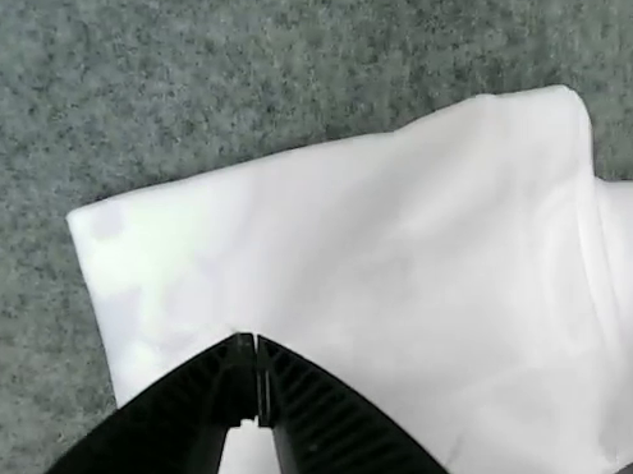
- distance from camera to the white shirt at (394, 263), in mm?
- 176 mm
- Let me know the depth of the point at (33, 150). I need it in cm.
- 16.8 cm
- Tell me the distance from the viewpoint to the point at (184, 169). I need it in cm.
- 17.7 cm
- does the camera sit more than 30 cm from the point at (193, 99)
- nope
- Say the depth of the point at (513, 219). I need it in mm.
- 181 mm
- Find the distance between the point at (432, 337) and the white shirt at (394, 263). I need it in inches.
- 1.0 in
